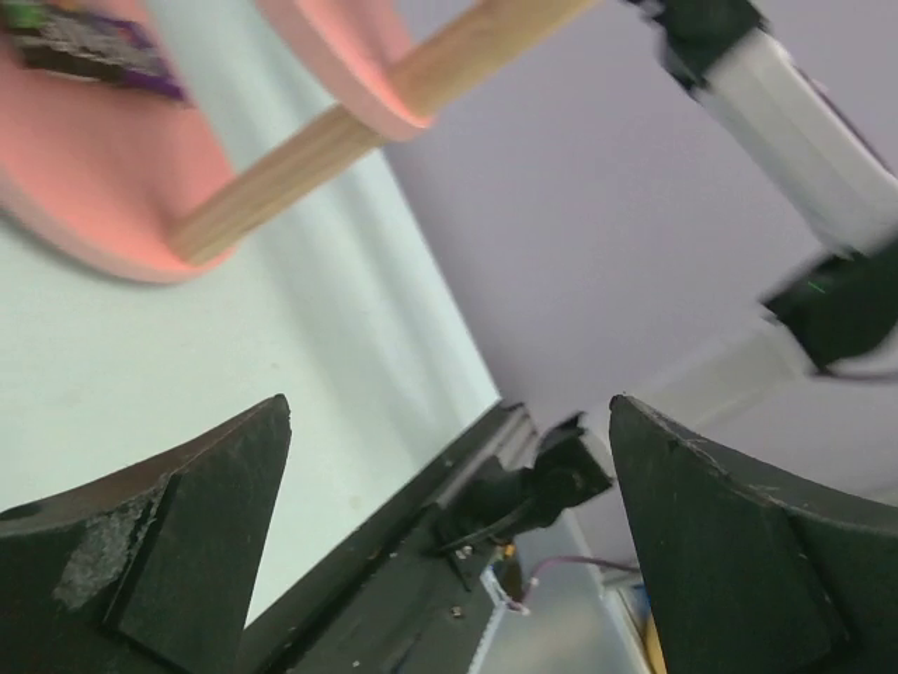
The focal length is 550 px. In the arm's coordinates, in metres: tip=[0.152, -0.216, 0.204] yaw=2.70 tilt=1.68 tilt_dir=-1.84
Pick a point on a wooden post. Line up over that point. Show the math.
Wooden post: at (497, 28)
Spot straight below the gripper: (38, 597)
Offset right in the picture: about -0.040 m, ignoring height (the point only appears right of the landing spot because of the viewpoint)
Offset up in the picture: about 0.176 m
Picture right, in the arm's axes = (cos(yaw), sin(yaw)) = (cos(2.70), sin(2.70)) = (-0.904, 0.427)
Picture up, in the arm's axes = (-sin(yaw), cos(yaw)) = (-0.427, -0.904)
Move = offset right * picture right + offset up * picture up = -0.040 * (-0.904, 0.427) + 0.176 * (-0.427, -0.904) = (-0.039, -0.176) m
Target = tip + move = (0.152, -0.216) + (-0.039, -0.176) = (0.113, -0.392) m
Distance to move = sqrt((-0.039)^2 + (-0.176)^2) = 0.180 m
Already lined up (within 0.02 m)? 0.180 >= 0.02, so no
